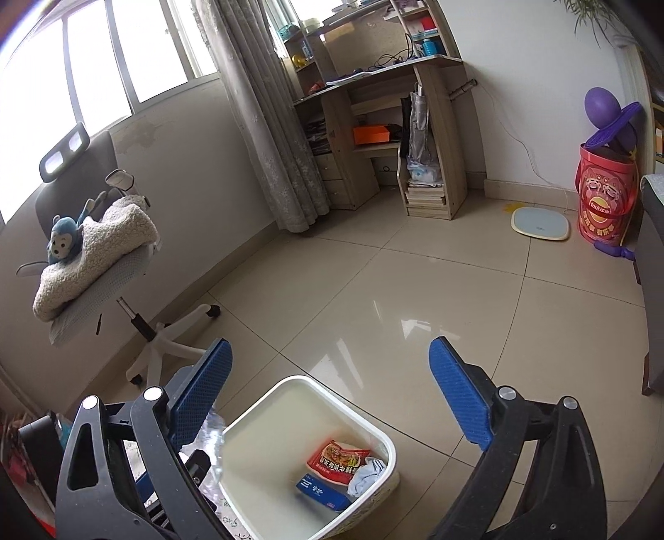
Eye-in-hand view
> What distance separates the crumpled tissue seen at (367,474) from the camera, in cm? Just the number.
35.3
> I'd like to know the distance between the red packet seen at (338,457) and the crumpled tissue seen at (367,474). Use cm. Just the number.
7.9
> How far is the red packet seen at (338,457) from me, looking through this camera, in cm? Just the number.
41.3
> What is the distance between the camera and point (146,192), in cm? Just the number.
97.8
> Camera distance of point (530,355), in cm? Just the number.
46.5
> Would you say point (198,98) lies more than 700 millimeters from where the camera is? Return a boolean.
True
